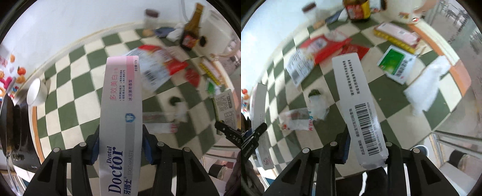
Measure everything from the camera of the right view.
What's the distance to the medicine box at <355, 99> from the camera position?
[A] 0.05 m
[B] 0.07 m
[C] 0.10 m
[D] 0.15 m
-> [B]
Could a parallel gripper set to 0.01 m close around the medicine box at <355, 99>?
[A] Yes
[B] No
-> [B]
